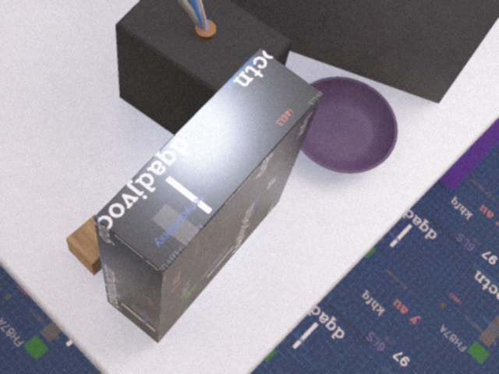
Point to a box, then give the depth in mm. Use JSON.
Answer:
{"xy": [203, 194], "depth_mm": 490}

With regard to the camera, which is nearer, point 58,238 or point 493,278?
point 58,238

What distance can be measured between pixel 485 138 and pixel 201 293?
1.075m

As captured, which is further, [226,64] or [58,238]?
[58,238]

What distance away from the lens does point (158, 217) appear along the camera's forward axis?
480 millimetres

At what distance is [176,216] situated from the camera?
48.2cm

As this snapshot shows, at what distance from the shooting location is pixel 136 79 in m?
0.683

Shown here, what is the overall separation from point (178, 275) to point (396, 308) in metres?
1.206

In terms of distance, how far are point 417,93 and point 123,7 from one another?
1.043ft

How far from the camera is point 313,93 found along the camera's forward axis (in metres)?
0.533

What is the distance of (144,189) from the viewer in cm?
48.7

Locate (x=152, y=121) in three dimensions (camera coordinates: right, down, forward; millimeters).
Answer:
(-94, -64, 732)

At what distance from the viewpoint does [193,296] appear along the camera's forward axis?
643 millimetres

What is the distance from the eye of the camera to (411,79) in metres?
0.763

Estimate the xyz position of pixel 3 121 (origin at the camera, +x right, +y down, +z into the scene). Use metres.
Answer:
(-0.233, -0.062, 0.712)

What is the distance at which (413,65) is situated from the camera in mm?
742

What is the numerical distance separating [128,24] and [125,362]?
0.932ft

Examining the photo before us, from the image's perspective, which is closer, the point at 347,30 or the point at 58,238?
the point at 58,238
